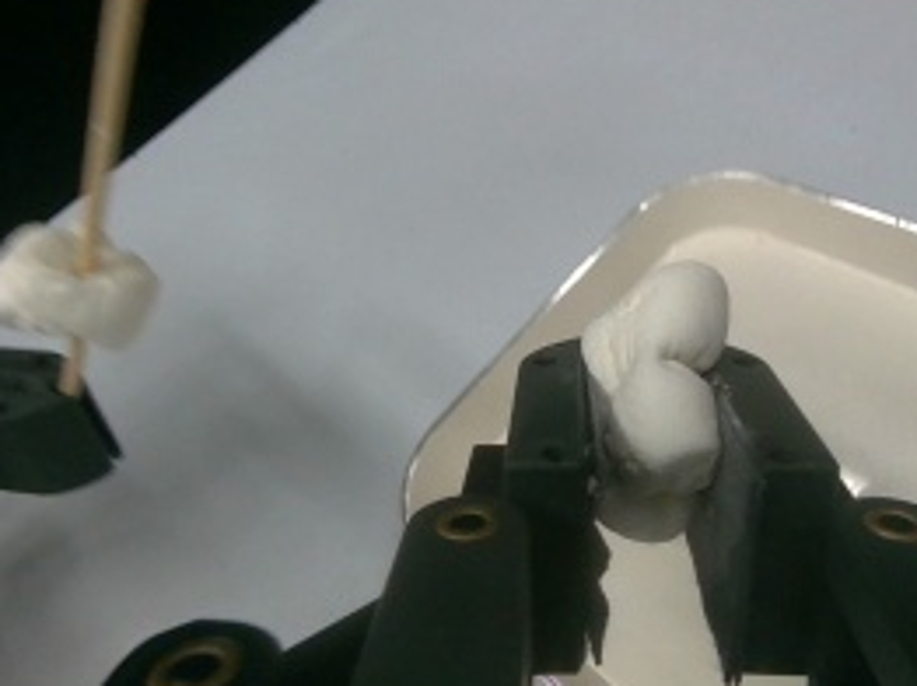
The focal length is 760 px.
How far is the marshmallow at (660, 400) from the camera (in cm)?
9.3
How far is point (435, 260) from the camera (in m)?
0.290
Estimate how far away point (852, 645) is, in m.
0.070
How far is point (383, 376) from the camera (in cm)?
26.5
